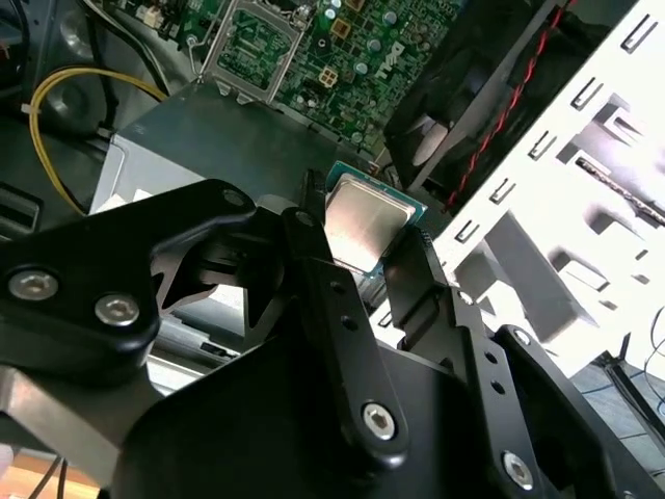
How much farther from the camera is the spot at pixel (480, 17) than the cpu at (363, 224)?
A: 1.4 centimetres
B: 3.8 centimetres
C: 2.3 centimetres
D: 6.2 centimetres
D
